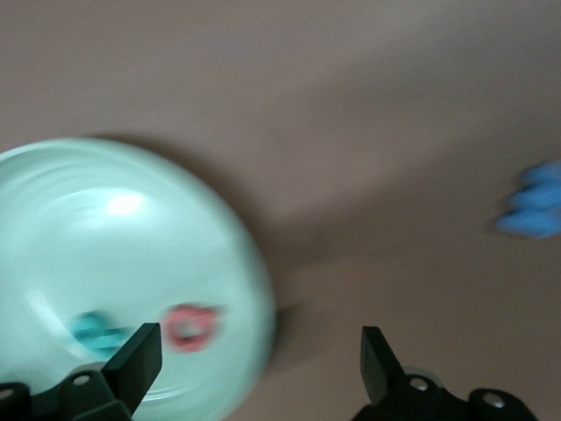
Camera distance of the point at x=51, y=115? 19.7 centimeters.
Let me know the depth of the point at x=517, y=208. 19.8 centimeters.
ok so the point at x=98, y=60 and the point at x=334, y=350, which one is further away from the camera in this shot The point at x=334, y=350.
Estimate the distance that separates the point at x=51, y=115 and the teal letter at x=95, y=331. 13.8 centimeters.
How far off is the red letter at x=191, y=325 from whoever took this picture? 21.6 centimeters.
So how far away from us is the teal letter at x=95, y=331 in this picture? 22.2 centimeters.
Depth reading at the point at x=447, y=156? 19.6 centimeters.
quick q: the point at x=206, y=231 under 41 centimeters from the cam? Yes.
